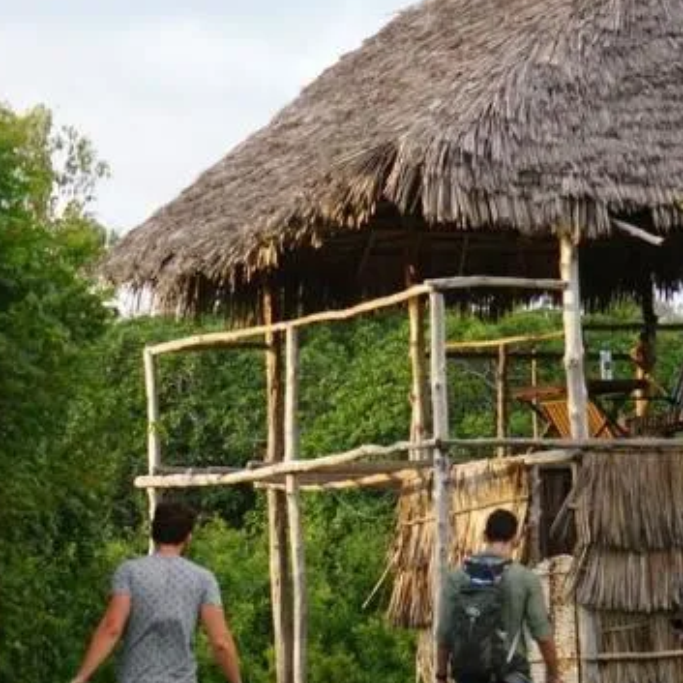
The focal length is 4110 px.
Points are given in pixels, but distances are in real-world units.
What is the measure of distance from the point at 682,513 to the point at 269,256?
3.72 m

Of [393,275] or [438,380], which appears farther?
[393,275]

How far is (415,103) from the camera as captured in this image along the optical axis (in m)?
28.3

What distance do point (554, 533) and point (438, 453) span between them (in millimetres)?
2980

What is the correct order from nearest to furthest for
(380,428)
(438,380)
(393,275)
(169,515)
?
(169,515) < (438,380) < (393,275) < (380,428)

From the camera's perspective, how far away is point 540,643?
17.6m

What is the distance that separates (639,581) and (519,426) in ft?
51.7

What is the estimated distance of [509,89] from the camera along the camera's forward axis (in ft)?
88.2

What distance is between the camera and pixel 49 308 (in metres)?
17.1

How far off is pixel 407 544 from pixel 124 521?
16391 mm

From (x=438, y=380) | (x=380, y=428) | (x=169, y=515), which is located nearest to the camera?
(x=169, y=515)

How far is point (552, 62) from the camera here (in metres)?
27.5

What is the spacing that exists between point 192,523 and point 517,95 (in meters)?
11.9

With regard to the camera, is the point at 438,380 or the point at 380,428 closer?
the point at 438,380

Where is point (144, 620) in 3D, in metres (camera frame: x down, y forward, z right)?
(1.03, 15.18, -0.73)

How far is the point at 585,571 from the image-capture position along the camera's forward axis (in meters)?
26.6

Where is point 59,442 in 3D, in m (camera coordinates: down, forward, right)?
(0.43, 17.49, -1.20)

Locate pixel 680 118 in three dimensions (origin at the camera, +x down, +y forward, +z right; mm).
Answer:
(-1492, 27595, 2271)

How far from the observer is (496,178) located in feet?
85.6

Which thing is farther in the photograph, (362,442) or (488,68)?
(362,442)

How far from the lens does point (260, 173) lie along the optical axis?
3123 centimetres

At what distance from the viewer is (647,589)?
26.8 meters

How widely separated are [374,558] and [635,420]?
39.5 ft
